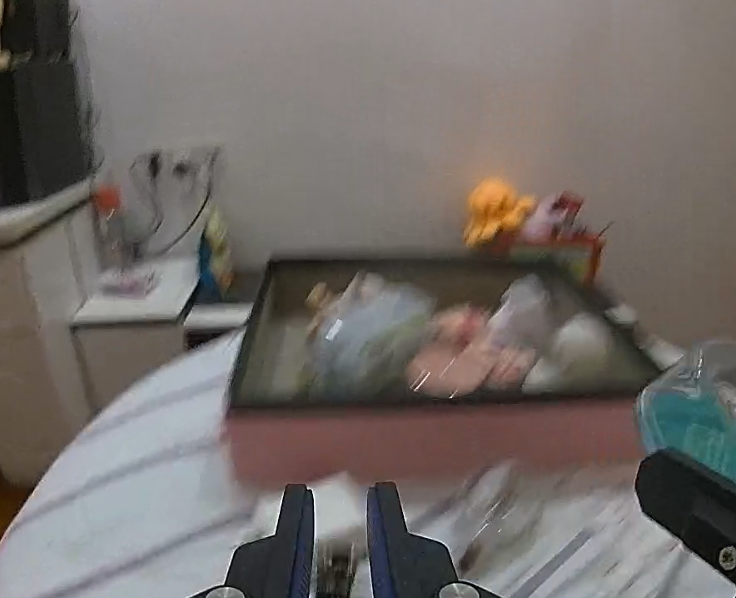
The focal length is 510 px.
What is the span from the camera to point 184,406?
0.330 metres

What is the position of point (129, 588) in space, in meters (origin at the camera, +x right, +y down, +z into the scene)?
(-0.109, 0.130, 0.189)

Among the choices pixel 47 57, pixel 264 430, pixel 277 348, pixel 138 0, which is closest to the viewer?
pixel 264 430

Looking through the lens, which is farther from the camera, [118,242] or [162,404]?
[118,242]

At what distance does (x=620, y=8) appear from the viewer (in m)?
1.239

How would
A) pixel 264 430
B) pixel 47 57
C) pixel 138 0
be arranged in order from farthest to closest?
pixel 138 0, pixel 47 57, pixel 264 430

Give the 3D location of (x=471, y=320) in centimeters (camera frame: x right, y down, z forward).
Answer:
(7.9, 1.5, 38.6)

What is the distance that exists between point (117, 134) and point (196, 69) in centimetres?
28.9

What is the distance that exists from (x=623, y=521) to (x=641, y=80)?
153.1 centimetres

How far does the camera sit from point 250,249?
4.759ft

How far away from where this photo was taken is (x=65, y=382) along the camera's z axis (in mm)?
1048

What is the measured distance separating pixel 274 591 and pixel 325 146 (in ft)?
4.488

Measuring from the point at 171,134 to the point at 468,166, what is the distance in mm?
828

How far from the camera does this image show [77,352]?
43.91 inches

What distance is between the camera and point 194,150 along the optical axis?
132.3 cm

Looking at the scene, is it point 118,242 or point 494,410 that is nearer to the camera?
point 494,410

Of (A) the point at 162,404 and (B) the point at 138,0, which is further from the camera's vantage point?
(B) the point at 138,0

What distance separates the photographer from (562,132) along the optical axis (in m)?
1.383

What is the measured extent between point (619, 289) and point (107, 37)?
175.3 centimetres

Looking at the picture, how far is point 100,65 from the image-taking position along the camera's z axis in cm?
119.3

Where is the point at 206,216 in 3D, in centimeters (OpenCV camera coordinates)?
(-44.7, -24.0, 137.8)

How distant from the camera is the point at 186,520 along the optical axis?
0.234 m

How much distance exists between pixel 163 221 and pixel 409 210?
0.697m
